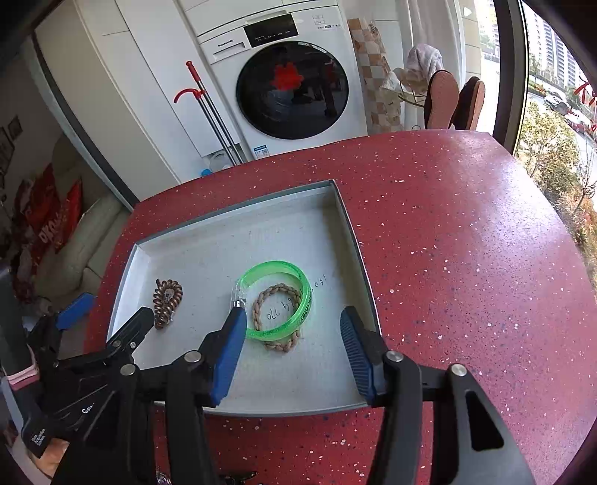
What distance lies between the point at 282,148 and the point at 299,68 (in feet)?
1.395

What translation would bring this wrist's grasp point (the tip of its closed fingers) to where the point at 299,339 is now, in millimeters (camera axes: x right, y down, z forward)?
(4, 32, 50)

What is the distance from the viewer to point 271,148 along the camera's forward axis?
1063mm

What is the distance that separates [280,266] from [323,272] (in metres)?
0.040

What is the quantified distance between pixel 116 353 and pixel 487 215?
361mm

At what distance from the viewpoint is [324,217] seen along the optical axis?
0.809ft

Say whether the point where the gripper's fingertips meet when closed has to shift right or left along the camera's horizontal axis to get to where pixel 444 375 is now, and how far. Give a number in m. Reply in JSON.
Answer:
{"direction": "right", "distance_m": 0.058}

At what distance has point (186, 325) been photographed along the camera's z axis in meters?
0.217

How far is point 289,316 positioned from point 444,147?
33.0 centimetres

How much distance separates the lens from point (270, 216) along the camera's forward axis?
0.864 ft

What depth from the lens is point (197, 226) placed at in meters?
0.268

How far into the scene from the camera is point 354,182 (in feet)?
0.890

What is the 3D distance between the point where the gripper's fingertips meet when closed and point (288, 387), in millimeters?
74

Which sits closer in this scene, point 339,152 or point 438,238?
point 438,238

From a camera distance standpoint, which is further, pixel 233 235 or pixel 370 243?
pixel 233 235

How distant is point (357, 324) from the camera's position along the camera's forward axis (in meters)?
0.097

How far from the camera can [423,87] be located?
543mm

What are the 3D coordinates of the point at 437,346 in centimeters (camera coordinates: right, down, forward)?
(11.5, 7.2, 14.5)

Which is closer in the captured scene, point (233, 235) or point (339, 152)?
point (233, 235)

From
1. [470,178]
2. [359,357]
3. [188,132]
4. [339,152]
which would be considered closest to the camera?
[359,357]

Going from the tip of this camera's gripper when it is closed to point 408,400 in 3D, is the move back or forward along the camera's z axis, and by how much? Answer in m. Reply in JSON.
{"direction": "back", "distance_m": 0.078}

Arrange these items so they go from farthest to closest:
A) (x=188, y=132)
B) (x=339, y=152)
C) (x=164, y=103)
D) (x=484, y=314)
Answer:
(x=188, y=132) → (x=164, y=103) → (x=339, y=152) → (x=484, y=314)

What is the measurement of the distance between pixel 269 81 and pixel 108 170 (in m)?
0.806

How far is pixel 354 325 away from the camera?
0.317 feet

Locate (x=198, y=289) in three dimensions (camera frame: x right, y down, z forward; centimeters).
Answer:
(-10.4, 3.8, 23.9)

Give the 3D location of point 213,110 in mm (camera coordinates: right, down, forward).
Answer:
(-291, -537, 693)
